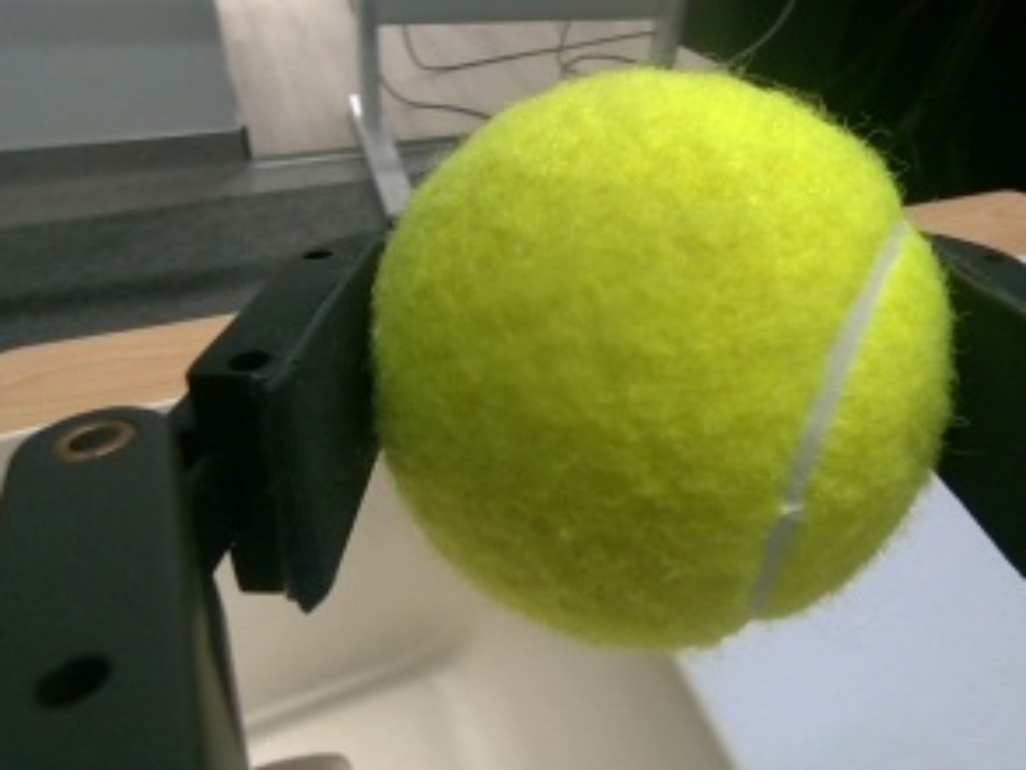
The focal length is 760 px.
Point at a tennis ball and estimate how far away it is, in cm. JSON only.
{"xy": [663, 313], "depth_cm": 7.4}
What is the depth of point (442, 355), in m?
0.083
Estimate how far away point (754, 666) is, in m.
0.307
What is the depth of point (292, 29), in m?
2.156
